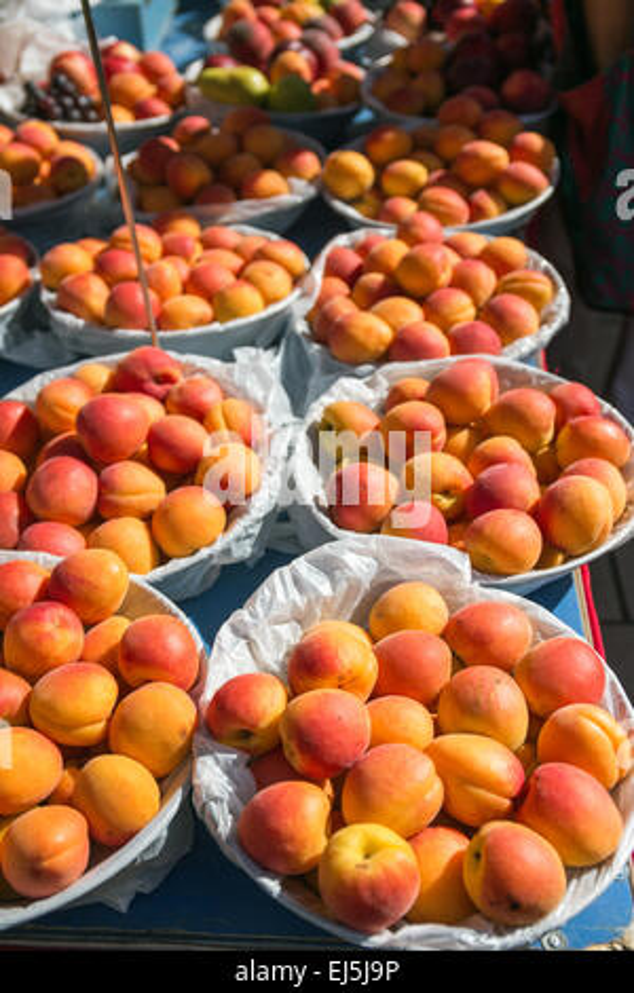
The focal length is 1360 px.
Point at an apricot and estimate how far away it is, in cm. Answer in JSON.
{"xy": [571, 814], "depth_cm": 76.3}
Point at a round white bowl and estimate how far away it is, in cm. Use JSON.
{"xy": [178, 341], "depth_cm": 110.6}
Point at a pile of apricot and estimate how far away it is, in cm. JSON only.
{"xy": [172, 275], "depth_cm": 113.0}
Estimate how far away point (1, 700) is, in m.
0.820
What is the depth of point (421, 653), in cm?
83.1
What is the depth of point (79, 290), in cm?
112.1
